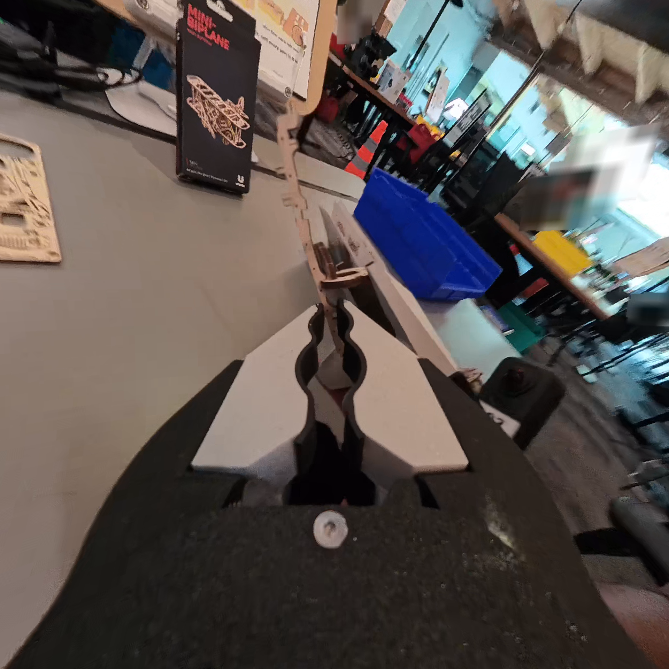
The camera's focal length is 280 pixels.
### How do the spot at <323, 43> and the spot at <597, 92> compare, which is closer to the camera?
spot at <323, 43>

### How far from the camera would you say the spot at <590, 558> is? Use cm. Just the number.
124.6

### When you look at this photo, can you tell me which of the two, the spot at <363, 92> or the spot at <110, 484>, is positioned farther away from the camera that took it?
spot at <363, 92>

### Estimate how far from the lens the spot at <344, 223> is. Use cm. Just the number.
39.5

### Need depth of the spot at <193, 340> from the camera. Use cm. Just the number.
24.3

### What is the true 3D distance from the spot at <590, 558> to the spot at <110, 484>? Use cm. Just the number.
189.7

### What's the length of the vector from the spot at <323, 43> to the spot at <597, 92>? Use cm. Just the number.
753.1

